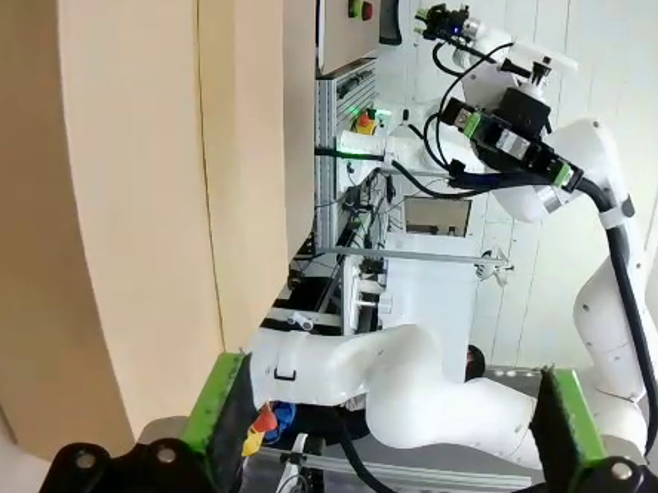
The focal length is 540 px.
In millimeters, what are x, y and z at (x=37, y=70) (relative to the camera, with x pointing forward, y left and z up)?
(166, 105, 62)

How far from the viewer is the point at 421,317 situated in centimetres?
199.3

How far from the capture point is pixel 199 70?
0.264 meters

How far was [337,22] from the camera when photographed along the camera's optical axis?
1.658 meters

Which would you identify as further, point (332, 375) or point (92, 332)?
point (332, 375)

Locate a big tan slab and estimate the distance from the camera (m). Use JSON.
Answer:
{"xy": [60, 159], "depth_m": 0.179}

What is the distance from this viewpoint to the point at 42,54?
0.536 feet

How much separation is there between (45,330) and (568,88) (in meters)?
3.275

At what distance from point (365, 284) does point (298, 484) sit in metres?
1.015

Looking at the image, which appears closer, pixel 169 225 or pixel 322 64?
pixel 169 225

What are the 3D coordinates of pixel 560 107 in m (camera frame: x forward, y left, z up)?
(2.975, -1.397, 0.848)

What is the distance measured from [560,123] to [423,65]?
92.1 centimetres

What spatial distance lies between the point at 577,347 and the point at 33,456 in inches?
155.76

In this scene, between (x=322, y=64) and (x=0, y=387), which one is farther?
(x=322, y=64)

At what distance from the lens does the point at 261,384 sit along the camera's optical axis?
0.785 meters

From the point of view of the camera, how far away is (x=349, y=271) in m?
1.929

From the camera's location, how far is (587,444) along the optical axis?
3.92 inches

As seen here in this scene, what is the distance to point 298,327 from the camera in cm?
200.9
